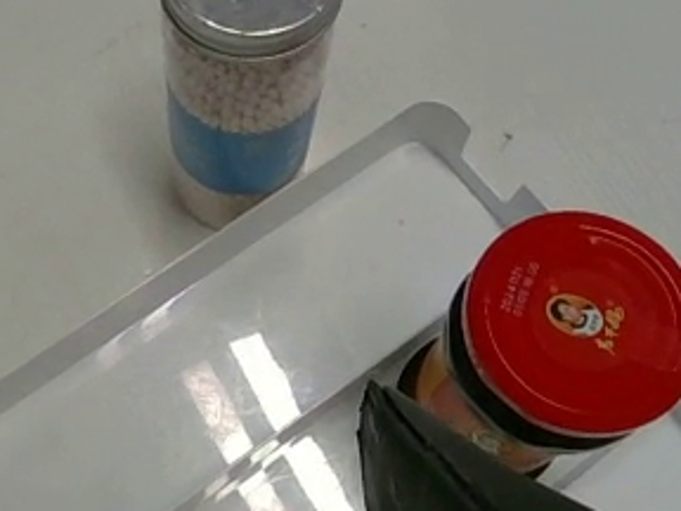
0.16 m — is the spot at pixel (x=211, y=190) closer than that to the camera?
=> no
So how far away from us is the spot at pixel (x=294, y=166) in this picture, in metres?
=> 0.379 m
What's the distance from my viewpoint to the spot at pixel (x=190, y=469), in metres?
=> 0.372 m
Along the viewing direction, how far away is the spot at pixel (x=341, y=211), in metres?
=> 0.426 m
Is distance camera to the spot at pixel (x=653, y=69) smaller than 0.7 m?
=> yes
